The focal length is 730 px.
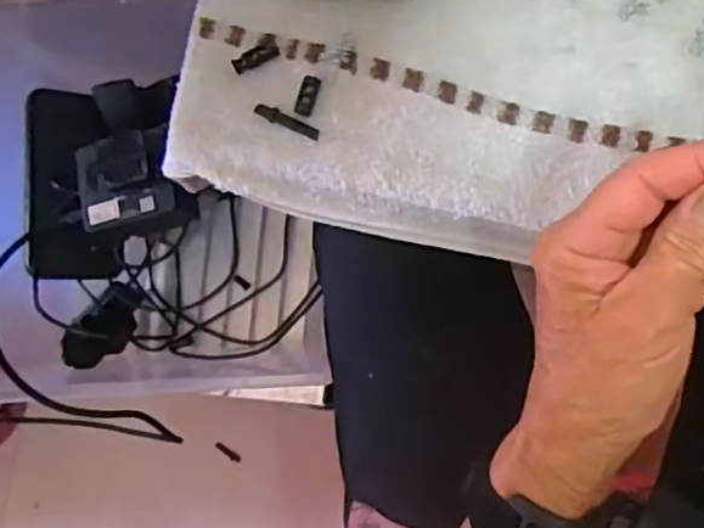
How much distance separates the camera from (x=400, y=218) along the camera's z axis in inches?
15.35

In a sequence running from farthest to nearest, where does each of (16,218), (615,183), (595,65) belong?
(16,218)
(595,65)
(615,183)

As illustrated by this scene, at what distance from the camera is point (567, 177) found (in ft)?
1.173

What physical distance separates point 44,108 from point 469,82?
1.479 feet

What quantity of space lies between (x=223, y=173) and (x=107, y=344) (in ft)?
1.073

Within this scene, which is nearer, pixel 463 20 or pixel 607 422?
pixel 607 422

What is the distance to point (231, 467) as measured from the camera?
891mm

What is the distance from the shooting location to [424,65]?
37.3 centimetres

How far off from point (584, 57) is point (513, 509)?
221 millimetres

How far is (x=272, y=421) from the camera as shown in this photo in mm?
896

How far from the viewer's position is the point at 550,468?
286 millimetres

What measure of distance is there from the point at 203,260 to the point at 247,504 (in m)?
0.349

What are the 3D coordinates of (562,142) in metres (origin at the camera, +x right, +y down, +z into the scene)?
(0.106, -0.061, 0.359)

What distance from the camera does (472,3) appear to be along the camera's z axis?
0.371 m

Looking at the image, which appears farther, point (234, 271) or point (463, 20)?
point (234, 271)

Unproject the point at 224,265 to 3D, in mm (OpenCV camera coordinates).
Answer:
(-114, 1, 687)

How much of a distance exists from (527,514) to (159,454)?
2.199 ft

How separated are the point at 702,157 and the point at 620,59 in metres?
0.126

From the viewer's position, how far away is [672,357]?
10.14 inches

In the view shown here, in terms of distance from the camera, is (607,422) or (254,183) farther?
(254,183)

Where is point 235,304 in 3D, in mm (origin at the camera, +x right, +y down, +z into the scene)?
(-104, 37, 686)

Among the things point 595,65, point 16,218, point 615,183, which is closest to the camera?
point 615,183

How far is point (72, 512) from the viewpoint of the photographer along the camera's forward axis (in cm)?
90.9
